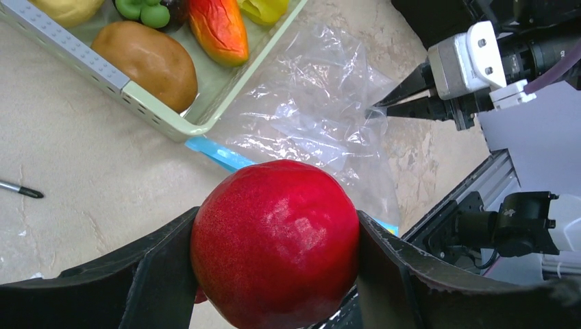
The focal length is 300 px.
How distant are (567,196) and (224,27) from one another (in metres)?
0.490

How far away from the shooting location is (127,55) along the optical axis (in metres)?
0.238

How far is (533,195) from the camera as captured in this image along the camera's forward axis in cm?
42.7

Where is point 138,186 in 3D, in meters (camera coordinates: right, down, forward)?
(-0.147, 0.019, 0.277)

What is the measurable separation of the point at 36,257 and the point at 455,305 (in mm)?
296

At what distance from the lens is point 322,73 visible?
42.4 centimetres

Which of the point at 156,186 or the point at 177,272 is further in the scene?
the point at 156,186

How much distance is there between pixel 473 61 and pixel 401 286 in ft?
0.630

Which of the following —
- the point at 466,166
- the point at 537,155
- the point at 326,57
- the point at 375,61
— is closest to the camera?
the point at 326,57

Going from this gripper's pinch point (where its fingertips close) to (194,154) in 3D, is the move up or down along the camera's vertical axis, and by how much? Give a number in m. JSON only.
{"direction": "up", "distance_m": 0.036}

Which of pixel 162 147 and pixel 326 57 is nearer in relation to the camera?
pixel 162 147

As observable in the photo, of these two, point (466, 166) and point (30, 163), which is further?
point (466, 166)

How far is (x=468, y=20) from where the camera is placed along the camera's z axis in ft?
1.611

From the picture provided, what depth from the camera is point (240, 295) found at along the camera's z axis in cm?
9.9

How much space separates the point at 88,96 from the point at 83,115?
0.71 inches

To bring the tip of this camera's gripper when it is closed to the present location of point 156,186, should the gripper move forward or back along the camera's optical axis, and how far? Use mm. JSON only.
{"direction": "forward", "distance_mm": 137}

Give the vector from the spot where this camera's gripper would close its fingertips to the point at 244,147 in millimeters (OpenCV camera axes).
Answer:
(-50, -46, 192)

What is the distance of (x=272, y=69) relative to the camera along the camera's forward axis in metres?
0.379

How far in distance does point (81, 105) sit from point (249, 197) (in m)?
0.242

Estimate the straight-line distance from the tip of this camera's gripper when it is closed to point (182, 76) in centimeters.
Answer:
18.0

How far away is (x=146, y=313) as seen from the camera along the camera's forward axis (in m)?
0.083

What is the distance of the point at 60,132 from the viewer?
0.251 metres

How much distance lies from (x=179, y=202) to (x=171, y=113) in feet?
0.351

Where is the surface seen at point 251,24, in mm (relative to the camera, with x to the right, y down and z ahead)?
(-54, -175, 365)

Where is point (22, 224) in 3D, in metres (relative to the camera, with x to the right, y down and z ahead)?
(-0.213, 0.046, 0.229)

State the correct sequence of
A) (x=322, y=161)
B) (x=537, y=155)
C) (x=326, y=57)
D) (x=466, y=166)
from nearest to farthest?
(x=322, y=161), (x=326, y=57), (x=466, y=166), (x=537, y=155)

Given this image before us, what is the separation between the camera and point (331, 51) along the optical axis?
1.448 ft
